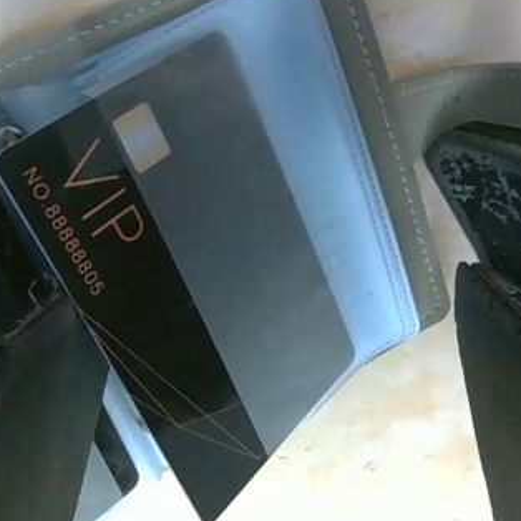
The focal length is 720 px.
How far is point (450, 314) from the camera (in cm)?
18.4
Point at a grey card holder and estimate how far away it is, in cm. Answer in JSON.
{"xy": [357, 73], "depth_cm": 15.2}
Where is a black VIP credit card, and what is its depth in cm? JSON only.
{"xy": [145, 289], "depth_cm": 13.2}
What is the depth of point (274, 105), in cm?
14.6
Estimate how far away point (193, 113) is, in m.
0.136
